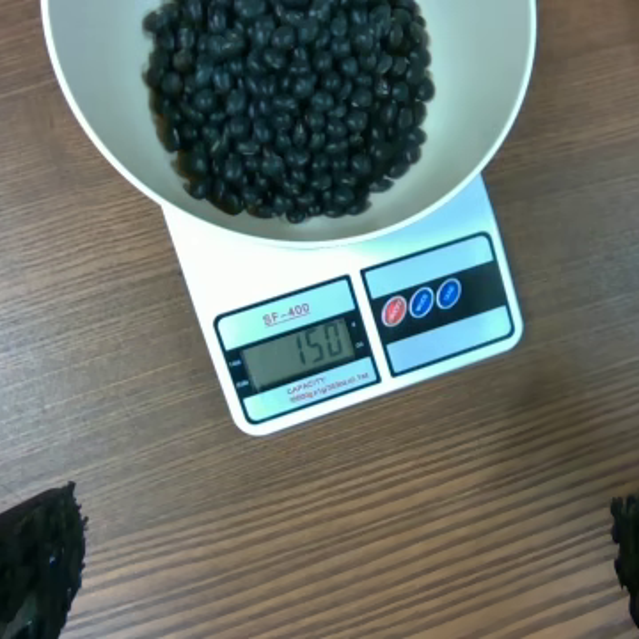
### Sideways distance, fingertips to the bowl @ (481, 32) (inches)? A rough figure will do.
Centering the tool tip on the bowl @ (481, 32) calls for a sideways translation of 2 in right.

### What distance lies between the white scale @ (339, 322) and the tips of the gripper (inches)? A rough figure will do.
The straight-line distance between the gripper tips and the white scale is 7 in.

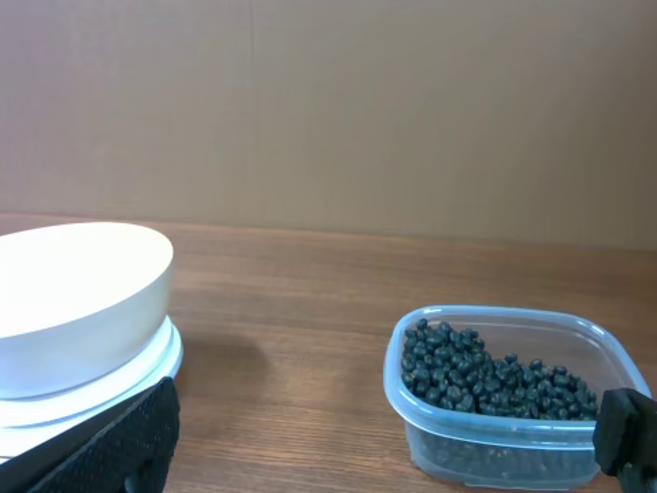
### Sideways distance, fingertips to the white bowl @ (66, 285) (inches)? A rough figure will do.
Centering the tool tip on the white bowl @ (66, 285) calls for a sideways translation of 11 in left.

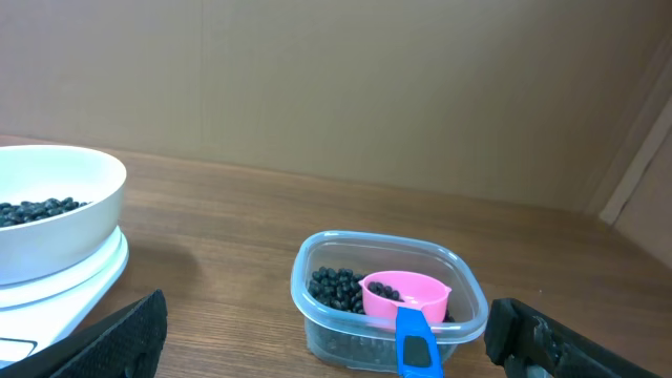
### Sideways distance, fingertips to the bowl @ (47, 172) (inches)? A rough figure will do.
Centering the tool tip on the bowl @ (47, 172) calls for a sideways translation of 12 in left.

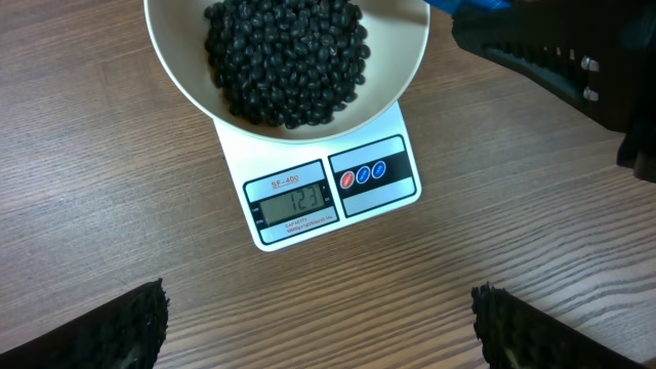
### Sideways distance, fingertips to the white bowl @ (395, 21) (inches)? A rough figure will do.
Centering the tool tip on the white bowl calls for a sideways translation of 2 in right.

